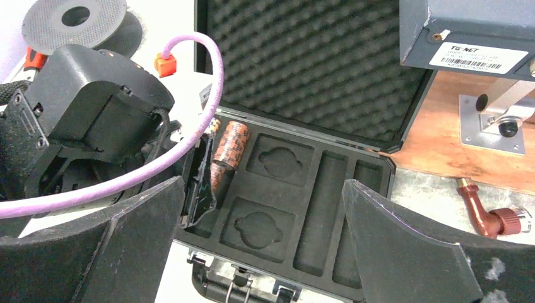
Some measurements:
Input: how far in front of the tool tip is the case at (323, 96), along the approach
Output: The forward offset of the case at (323, 96) from the gripper's fingertips along the tool axis is 245 mm.
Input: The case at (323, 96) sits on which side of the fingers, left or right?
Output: The case at (323, 96) lies to the gripper's right.
